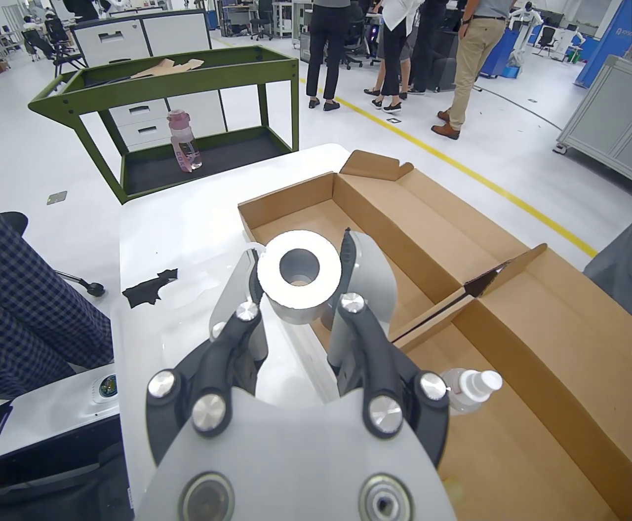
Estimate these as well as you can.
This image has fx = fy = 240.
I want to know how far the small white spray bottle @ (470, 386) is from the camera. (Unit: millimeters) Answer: Depth: 186 mm.
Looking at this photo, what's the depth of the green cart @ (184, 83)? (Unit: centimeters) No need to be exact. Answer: Roughly 61 cm.
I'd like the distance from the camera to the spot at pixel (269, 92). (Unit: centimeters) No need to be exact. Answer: The depth is 273 cm.
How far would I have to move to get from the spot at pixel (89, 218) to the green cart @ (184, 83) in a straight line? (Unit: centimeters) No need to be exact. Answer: I get 129 cm.
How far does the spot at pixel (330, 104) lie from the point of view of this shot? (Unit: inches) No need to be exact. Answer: Looks like 91 in.
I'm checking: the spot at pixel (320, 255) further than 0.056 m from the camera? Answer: Yes.
